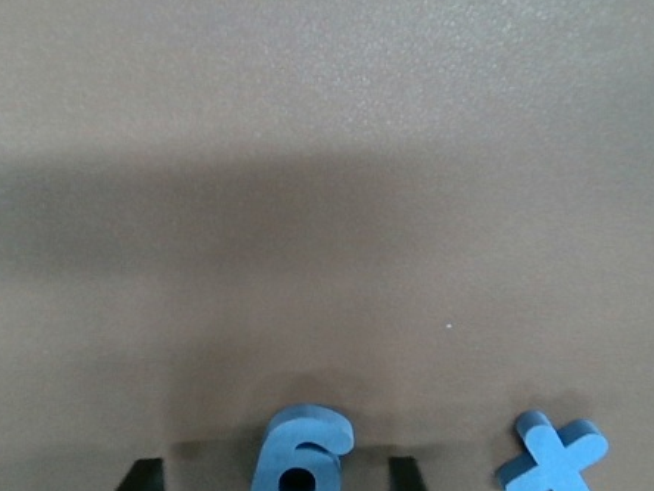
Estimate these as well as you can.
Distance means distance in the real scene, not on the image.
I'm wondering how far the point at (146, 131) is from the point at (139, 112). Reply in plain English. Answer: I'd say 0.5 centimeters.
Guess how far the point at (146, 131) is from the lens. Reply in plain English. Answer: I'd estimate 13.5 centimeters.
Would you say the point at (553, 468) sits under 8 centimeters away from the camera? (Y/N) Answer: N
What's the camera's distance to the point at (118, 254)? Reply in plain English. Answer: It's 14.0 centimeters away.
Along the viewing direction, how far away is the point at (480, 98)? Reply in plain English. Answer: About 13.4 centimeters from the camera.
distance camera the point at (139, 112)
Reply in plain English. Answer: Maybe 13.4 centimeters.
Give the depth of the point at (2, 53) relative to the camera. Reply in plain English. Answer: Roughly 13.1 centimeters from the viewpoint.
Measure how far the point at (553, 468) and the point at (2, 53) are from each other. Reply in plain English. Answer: I get 16.8 centimeters.
